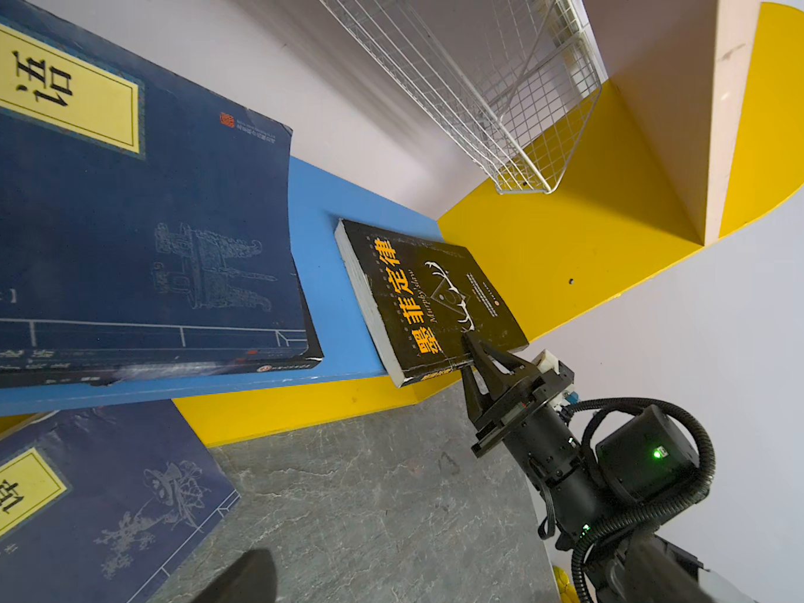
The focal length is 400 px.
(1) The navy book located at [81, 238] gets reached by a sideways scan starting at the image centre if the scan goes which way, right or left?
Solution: left
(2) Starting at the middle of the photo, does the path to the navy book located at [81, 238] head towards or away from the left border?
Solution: towards
